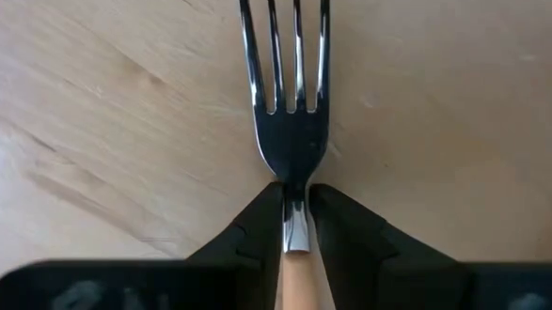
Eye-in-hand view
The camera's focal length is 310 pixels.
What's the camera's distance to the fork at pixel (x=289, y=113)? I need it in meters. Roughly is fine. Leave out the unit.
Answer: 0.10
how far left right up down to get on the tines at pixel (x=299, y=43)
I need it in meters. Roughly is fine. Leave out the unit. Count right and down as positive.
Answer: +0.00, -0.05
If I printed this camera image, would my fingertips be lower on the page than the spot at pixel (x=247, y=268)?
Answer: no
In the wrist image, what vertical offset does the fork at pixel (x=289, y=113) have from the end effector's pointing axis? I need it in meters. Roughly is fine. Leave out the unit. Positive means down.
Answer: -0.03
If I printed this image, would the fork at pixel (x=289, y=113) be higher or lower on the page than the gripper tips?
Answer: higher
